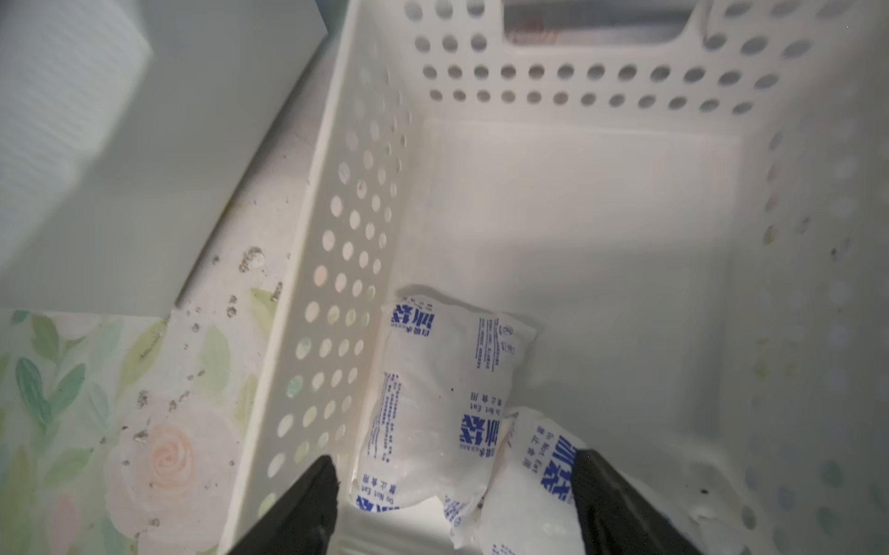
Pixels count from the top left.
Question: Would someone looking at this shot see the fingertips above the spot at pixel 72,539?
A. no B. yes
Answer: B

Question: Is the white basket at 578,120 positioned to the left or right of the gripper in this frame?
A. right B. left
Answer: A

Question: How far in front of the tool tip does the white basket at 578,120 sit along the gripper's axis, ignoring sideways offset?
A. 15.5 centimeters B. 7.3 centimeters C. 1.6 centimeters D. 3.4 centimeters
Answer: A

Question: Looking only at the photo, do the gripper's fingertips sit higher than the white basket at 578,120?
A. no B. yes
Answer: A

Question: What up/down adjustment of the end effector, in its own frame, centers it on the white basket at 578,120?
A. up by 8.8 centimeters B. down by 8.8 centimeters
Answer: A

